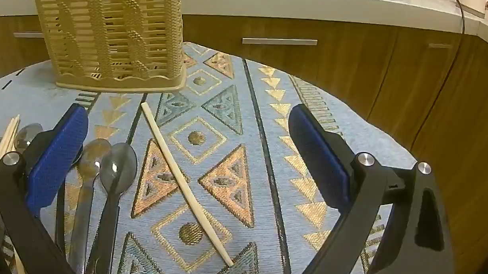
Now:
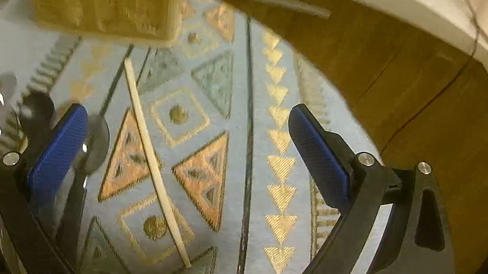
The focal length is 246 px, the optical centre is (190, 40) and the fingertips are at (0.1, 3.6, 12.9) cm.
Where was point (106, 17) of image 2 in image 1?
[121, 70]
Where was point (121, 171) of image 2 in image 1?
[151, 189]
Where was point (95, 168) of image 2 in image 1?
[126, 189]
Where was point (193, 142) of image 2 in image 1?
[213, 157]
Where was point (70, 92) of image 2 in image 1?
[95, 134]
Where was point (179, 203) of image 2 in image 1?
[210, 208]
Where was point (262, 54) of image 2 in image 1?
[262, 82]
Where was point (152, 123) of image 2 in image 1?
[174, 148]
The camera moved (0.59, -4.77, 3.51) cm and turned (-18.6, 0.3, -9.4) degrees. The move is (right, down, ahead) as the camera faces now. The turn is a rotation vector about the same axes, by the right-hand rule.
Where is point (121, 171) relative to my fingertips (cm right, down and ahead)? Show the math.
Match in image 1: (151, 189)
Lens distortion: large, but it has little effect on this depth
With the camera's turn undone = (151, 189) rotated by (18.6, -0.3, 9.4) degrees = (140, 88)
Parallax in y = 88 - 171 = -83 px
Pixels from centre = 88 - 40 = 48 px
Depth = (focal length * move down - pixels from centre * move ahead) / parallax = (246 * (-4.77) - 48 * 3.51) / (-83) = (-1173.42 - 168.48) / (-83) = -1341.9 / (-83) = 16.2 cm
Right of the camera: about -5.2 cm
Down from the camera: about 9.9 cm
Offset = (right, down, depth) - fingertips = (-5.2, 9.9, 16.2) - (0.1, 3.6, 12.9) = (-5.3, 6.3, 3.3) cm
Between the fingers? no
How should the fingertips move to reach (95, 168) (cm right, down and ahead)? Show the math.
Match in image 1: (126, 189)
Lens distortion: large, but it has little effect on this depth
With the camera's turn undone = (126, 189) rotated by (18.6, -0.3, 9.4) degrees = (118, 85)
Parallax in y = 85 - 168 = -83 px
Pixels from centre = 85 - 40 = 45 px
Depth = (focal length * move down - pixels from centre * move ahead) / parallax = (246 * (-4.77) - 45 * 3.51) / (-83) = (-1173.42 - 157.95) / (-83) = -1331.37 / (-83) = 16.0 cm
Right of the camera: about -7.3 cm
Down from the camera: about 9.8 cm
Offset = (right, down, depth) - fingertips = (-7.3, 9.8, 16.0) - (0.1, 3.6, 12.9) = (-7.4, 6.2, 3.1) cm
Between the fingers? no
